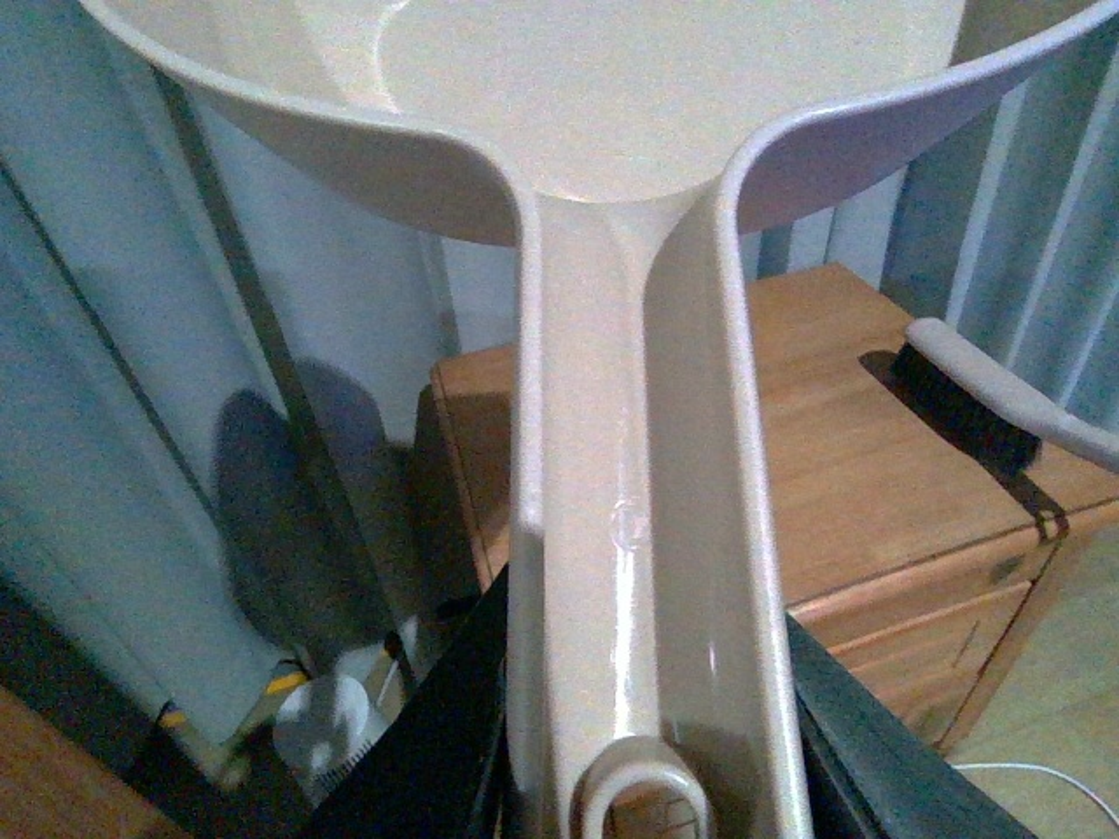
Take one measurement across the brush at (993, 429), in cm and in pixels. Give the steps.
True size ≈ 7.0 cm
Endpoints: (976, 456), (1024, 383)
Size in the image = √((1024 − 976)² + (456 − 383)²) = 87 px
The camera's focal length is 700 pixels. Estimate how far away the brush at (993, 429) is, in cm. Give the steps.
Depth = focal length × true size / size in the image = 700 × 7.0 / 87 = 56.3 cm
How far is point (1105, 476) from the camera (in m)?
0.53
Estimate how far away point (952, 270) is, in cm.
79.7
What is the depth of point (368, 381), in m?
0.70
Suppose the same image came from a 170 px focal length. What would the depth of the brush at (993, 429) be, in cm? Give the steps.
Depth = focal length × true size / size in the image = 170 × 7.0 / 87 = 13.7 cm
